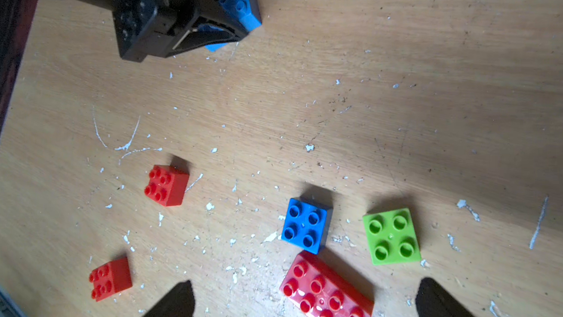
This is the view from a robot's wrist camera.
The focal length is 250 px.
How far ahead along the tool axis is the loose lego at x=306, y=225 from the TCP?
About 8.5cm
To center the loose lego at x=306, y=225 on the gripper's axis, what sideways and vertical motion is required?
Right 0.6cm, down 4.5cm
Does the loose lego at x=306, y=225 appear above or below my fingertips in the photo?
Above
